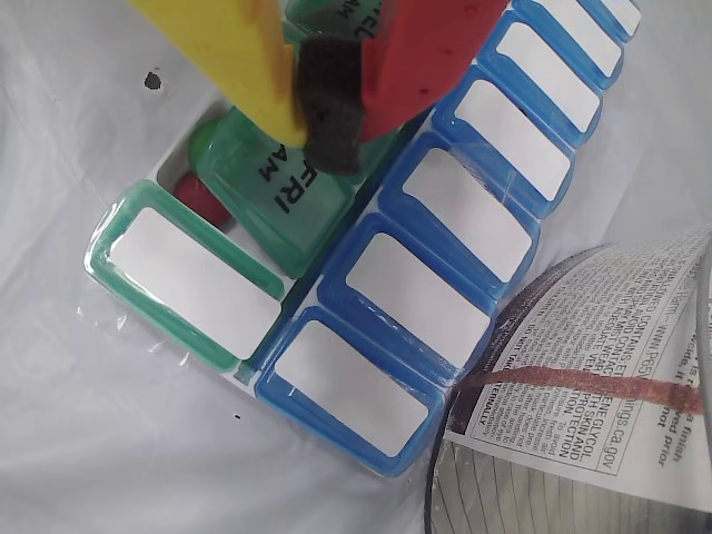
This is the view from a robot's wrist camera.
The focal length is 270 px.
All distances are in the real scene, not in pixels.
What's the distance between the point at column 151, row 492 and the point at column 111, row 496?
20 mm

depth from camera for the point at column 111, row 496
142 mm

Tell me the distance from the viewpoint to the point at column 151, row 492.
146 mm

